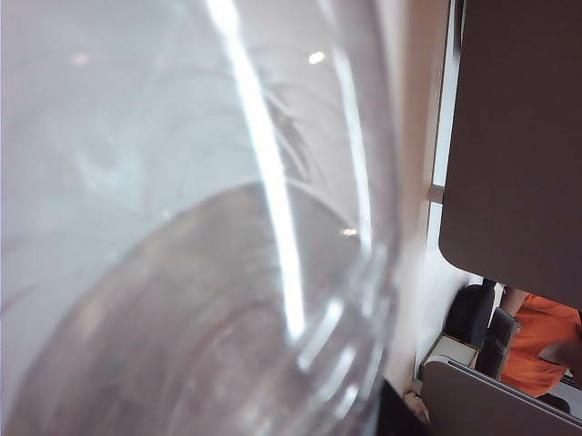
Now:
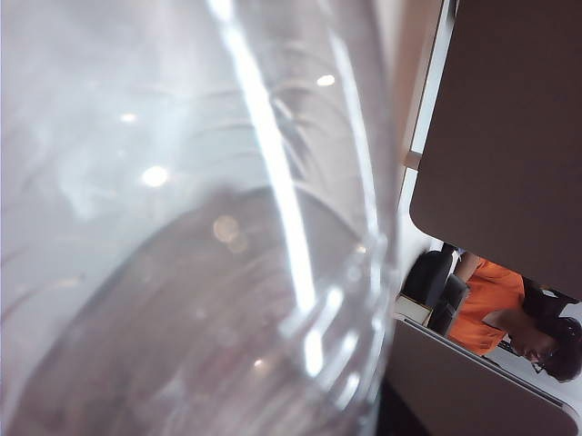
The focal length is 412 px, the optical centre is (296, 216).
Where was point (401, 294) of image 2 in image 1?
[443, 334]
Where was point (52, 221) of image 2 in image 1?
[55, 288]
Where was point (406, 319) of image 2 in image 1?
[449, 361]
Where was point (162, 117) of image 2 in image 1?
[163, 176]
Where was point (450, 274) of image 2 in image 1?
[496, 308]
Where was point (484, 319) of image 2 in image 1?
[540, 354]
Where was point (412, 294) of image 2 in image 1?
[455, 333]
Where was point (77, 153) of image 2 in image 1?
[78, 219]
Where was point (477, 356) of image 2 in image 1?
[533, 398]
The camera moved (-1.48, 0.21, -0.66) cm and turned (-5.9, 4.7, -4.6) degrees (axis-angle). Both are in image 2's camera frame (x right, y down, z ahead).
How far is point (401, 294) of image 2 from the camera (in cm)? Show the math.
Match in image 1: (443, 334)
Lens distortion: small
Without the rotation = (443, 334) rotated by (5.9, -4.7, 4.6) degrees = (395, 296)
Parallax in x = 395 - 401 = -6 px, too small to triangulate
Estimated depth: about 88.9 cm
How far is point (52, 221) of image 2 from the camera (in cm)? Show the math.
Match in image 1: (55, 288)
Lens distortion: small
Without the rotation = (55, 288) rotated by (5.9, -4.7, 4.6) degrees = (7, 226)
Parallax in x = 7 - 52 = -45 px
Pixels from centre = 7 - 296 = -289 px
Depth = (focal length * move right - pixels from centre * move ahead) / parallax = (412 * (-1.48) - (-289) * (-0.66)) / (-45) = (-609.76 - 190.74) / (-45) = -800.5 / (-45) = 17.8 cm
